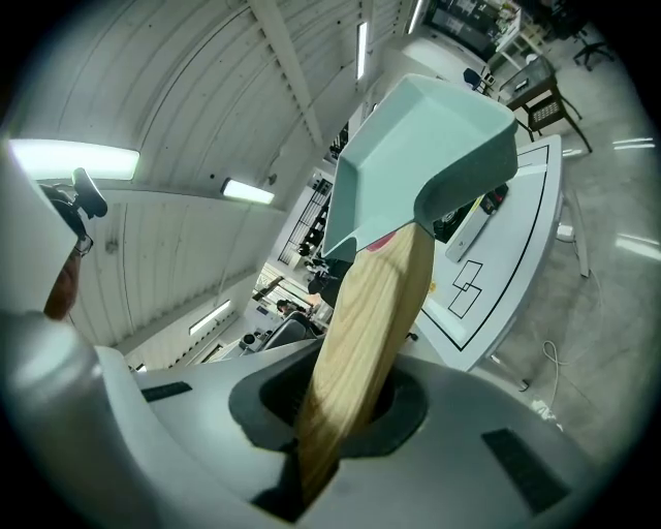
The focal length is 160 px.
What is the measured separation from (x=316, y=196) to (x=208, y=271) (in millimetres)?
3723

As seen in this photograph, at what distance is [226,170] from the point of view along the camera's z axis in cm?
168.4

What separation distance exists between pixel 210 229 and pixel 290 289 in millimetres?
3047

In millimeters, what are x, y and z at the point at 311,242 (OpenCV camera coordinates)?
(-466, -521, 3623)

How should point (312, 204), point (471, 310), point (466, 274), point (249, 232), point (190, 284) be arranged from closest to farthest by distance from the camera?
1. point (471, 310)
2. point (466, 274)
3. point (190, 284)
4. point (249, 232)
5. point (312, 204)

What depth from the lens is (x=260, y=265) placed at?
13.389 feet

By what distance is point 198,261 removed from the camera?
2096 millimetres

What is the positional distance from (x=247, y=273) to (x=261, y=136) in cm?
320.8

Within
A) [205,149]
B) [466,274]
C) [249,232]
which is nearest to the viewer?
[466,274]

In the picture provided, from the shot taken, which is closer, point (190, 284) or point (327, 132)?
point (190, 284)

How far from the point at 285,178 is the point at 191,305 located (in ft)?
10.71

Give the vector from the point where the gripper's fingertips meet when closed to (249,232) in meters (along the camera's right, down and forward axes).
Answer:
(-1.768, -0.737, 3.026)

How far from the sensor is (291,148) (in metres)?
2.67

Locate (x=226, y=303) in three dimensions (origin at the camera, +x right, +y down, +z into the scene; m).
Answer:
(-2.334, 0.867, 3.061)

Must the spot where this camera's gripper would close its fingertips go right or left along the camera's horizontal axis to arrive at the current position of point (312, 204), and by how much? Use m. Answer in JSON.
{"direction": "left", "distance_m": 0.594}

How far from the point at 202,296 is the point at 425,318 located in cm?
358.0

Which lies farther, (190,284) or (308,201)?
(308,201)

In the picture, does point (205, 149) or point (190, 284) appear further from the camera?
point (190, 284)

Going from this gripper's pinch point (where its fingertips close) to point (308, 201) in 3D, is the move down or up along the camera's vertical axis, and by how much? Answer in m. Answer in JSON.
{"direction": "up", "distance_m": 2.071}

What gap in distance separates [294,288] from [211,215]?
3.28 meters

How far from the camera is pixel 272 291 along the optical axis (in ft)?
14.90

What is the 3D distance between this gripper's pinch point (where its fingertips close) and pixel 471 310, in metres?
0.44

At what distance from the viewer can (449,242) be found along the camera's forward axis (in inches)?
17.21

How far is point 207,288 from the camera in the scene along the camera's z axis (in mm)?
2657

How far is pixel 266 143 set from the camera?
199.6cm

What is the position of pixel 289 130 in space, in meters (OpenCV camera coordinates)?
(-0.737, -2.377, 2.226)

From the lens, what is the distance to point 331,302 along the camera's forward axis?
5.693ft
